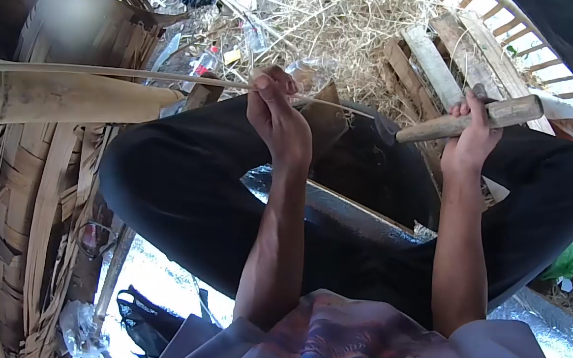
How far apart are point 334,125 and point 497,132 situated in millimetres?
411

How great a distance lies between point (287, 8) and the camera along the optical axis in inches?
43.36

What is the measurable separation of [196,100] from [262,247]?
401 millimetres

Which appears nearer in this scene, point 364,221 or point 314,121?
point 364,221

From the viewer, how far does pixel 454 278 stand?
348mm

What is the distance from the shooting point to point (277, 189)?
0.35m

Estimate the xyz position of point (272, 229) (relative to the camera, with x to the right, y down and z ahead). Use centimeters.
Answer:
(-1.7, 5.9, 35.2)

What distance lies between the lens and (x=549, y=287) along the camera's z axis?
89.3 cm

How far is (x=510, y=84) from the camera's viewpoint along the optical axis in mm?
697

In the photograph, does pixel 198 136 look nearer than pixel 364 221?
Yes

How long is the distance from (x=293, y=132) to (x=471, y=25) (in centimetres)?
81.5

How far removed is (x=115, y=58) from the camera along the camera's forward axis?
48.3cm

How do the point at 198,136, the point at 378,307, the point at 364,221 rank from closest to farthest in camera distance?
the point at 378,307
the point at 198,136
the point at 364,221

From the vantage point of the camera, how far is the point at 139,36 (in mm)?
510

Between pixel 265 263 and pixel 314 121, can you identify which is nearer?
pixel 265 263

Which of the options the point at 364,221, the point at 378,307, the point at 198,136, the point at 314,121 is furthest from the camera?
the point at 314,121

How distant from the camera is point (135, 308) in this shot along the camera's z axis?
71.8 cm

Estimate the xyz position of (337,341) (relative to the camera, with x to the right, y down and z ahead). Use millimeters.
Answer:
(47, 166, 271)

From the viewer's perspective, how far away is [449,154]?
370mm

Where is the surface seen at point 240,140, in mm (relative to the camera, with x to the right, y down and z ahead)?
(-78, -63, 500)

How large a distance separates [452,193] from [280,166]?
230 millimetres

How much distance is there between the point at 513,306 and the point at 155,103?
90.8 centimetres

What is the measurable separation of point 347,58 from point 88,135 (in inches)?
33.15
